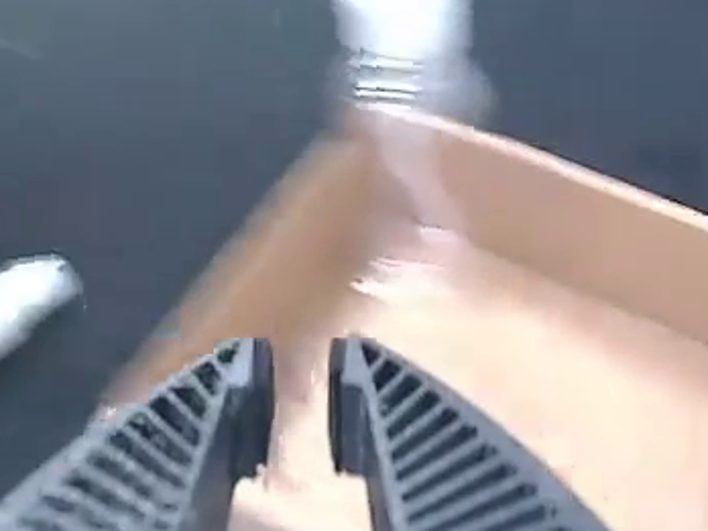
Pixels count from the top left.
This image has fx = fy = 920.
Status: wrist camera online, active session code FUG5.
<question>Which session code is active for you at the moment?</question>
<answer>FUG5</answer>
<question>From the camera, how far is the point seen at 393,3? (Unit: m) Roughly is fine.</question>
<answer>0.25 m</answer>
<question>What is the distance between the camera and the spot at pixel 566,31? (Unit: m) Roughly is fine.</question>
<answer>0.40 m</answer>
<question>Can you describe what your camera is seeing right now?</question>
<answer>My two ribbed gripper fingers are over a light brown, open box or tray on a dark surface, with a blurry whitish, see-through object at its corner and a white object off to the left.</answer>
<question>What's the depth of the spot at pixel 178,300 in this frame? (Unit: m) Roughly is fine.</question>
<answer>0.32 m</answer>
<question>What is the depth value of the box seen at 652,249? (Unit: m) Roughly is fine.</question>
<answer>0.29 m</answer>
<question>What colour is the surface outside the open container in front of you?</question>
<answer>It is a dark bluish grey.</answer>
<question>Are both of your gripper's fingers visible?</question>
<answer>Yes, both fingers are visible.</answer>
